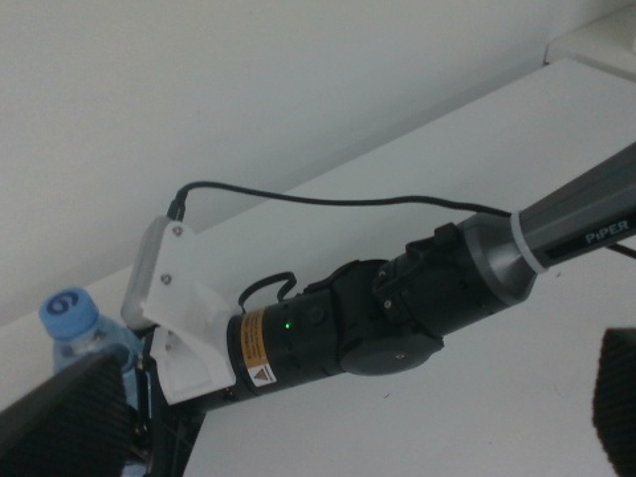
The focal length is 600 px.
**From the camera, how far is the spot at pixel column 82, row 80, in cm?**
55.0 cm.

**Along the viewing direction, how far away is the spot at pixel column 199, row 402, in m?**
0.406 m.

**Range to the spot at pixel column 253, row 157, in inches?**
28.1 in.

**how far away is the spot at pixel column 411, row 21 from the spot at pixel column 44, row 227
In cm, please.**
48.3 cm.

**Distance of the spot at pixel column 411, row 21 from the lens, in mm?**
742 mm.

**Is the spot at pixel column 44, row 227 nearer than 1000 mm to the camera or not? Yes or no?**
Yes.

